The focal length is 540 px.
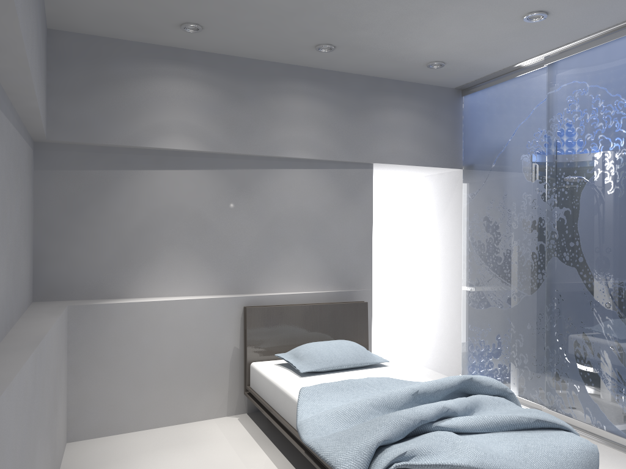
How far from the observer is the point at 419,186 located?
5.76 meters

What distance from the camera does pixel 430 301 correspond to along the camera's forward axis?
5575 millimetres

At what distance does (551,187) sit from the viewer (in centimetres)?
407

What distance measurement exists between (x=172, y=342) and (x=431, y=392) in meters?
1.93

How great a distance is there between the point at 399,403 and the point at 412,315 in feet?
10.5

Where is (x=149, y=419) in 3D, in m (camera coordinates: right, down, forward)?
(-1.15, 1.30, 3.80)

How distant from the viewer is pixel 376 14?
339cm

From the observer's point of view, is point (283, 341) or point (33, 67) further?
point (283, 341)

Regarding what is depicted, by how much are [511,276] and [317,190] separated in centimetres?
176

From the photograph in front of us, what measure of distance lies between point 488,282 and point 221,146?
255 centimetres

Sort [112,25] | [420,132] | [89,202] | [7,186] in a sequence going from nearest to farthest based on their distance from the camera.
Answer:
[7,186] → [112,25] → [89,202] → [420,132]

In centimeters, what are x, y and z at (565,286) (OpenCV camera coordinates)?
(184, 38, 394)

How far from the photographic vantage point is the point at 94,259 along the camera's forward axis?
12.7ft

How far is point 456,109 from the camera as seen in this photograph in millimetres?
5066

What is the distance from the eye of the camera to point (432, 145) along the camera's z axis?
4.95 meters

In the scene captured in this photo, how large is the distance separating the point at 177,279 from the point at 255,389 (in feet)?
3.29

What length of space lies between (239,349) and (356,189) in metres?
1.66

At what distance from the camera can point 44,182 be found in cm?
374

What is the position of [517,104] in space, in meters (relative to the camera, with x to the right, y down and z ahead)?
(1.67, -1.06, 4.43)

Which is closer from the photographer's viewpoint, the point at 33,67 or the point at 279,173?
the point at 33,67

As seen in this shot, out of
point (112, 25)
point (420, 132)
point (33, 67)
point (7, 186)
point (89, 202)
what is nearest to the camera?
point (33, 67)

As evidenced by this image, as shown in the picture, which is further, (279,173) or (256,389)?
(279,173)

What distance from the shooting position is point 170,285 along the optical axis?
4067 millimetres
